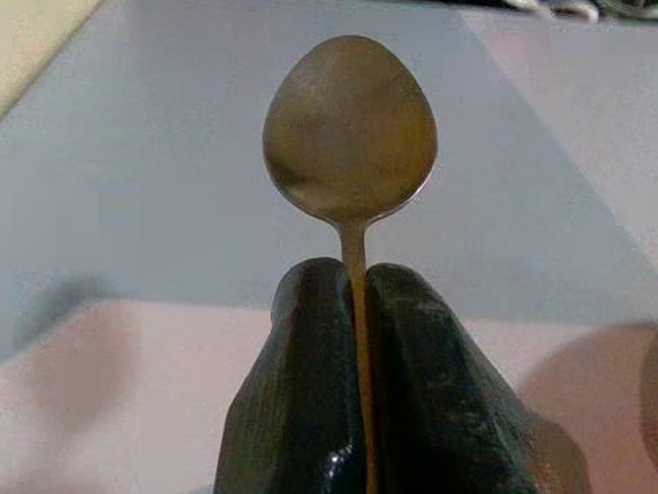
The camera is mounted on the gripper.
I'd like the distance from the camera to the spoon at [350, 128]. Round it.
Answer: 0.12 m
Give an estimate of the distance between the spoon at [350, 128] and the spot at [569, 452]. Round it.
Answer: 0.13 m
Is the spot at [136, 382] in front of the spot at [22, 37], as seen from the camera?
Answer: yep
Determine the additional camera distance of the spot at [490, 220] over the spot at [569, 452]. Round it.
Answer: 0.09 m
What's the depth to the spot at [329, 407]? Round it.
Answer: 0.06 m
